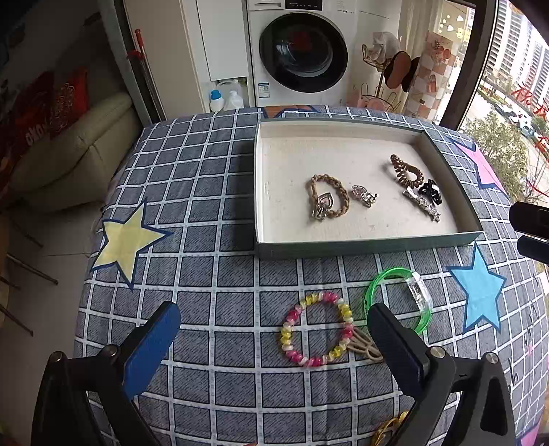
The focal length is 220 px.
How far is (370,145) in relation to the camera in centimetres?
32.5

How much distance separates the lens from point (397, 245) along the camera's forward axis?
21.1 centimetres

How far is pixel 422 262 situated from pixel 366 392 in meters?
0.156

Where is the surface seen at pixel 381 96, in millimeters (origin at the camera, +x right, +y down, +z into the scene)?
(720, -866, 1219)

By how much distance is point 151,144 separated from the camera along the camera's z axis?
354 mm

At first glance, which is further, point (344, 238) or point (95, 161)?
point (95, 161)

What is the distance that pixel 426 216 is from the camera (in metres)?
0.247

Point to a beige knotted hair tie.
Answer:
(364, 348)

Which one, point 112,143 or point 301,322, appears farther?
point 112,143

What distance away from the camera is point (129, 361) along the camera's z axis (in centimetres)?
5.5

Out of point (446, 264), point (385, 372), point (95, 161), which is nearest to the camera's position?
point (385, 372)

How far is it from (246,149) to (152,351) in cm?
30.3

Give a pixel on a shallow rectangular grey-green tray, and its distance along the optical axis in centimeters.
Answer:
(372, 247), 20.9 centimeters

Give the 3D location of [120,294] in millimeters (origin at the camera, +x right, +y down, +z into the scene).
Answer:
(-179, 80, 206)

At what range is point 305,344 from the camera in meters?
0.179

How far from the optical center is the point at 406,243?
0.206 m

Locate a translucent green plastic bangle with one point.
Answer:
(397, 299)

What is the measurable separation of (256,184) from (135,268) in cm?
17.3

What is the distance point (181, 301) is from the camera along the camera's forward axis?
20.4 cm

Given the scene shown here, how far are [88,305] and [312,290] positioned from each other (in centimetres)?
27.2
